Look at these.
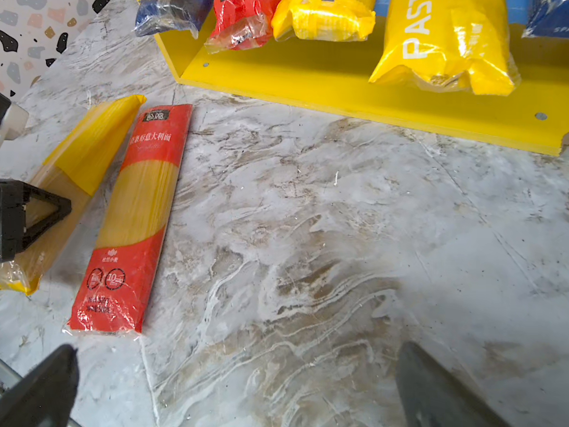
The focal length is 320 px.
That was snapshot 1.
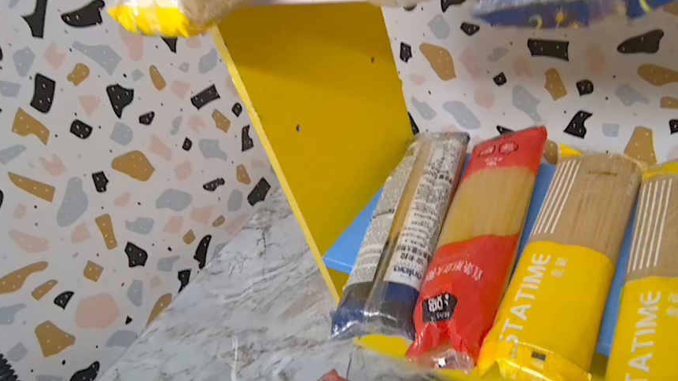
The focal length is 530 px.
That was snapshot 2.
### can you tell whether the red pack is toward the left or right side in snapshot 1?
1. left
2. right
1

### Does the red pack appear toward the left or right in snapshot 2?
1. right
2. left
1

